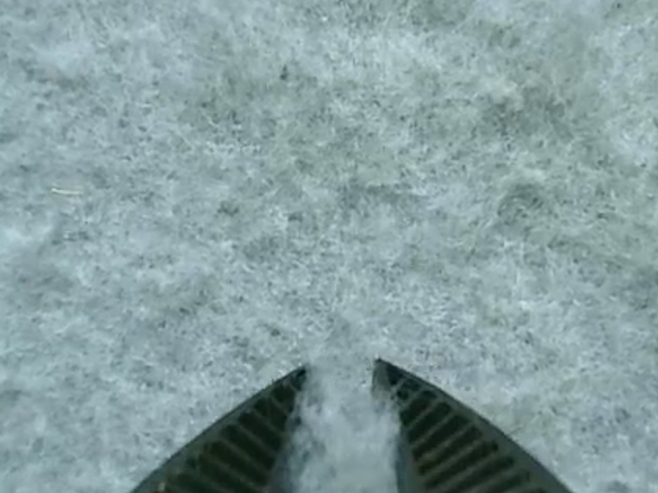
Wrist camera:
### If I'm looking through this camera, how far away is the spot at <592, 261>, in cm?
13.2

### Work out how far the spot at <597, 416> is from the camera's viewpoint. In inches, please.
5.1

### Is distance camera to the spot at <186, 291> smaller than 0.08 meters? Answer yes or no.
No.

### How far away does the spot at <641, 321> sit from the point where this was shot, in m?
0.130

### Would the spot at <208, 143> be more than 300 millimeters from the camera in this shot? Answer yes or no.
No.

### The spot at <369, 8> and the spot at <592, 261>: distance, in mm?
65

